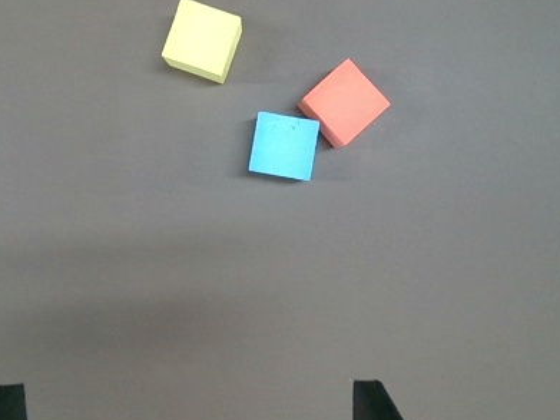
| pixel [23, 86] depth estimate (centimeters) | 57.8 |
| pixel [416, 96] distance to camera (centimeters) | 60.4 |
| camera range to pixel [474, 370] (centimeters) | 63.0 |
| distance camera to pixel [23, 108] (centimeters) | 58.0 |
| direct distance pixel [474, 370]–pixel [96, 255] (centimeters) | 43.2 |
